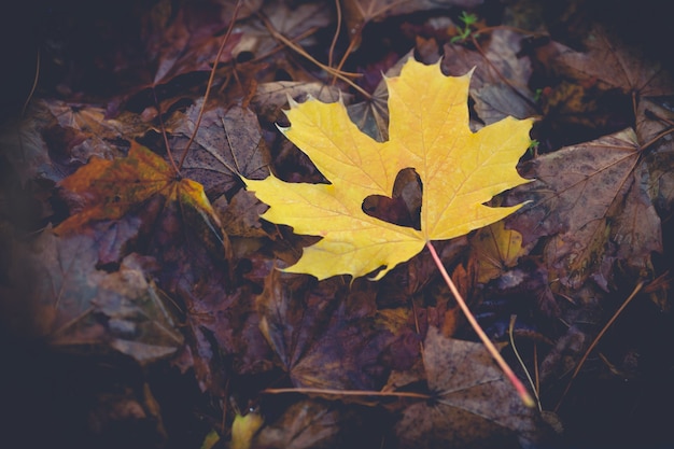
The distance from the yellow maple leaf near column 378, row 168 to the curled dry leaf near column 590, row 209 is 4 inches.
